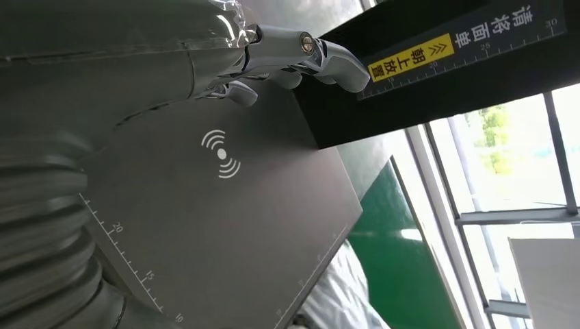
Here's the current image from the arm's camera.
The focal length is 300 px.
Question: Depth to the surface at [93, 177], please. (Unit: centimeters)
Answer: approximately 23.1cm

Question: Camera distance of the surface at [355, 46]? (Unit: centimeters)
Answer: approximately 37.3cm

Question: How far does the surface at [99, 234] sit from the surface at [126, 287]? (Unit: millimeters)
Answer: approximately 48mm

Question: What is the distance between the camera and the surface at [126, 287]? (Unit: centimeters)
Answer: approximately 23.3cm

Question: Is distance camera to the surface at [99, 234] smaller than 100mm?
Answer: nope

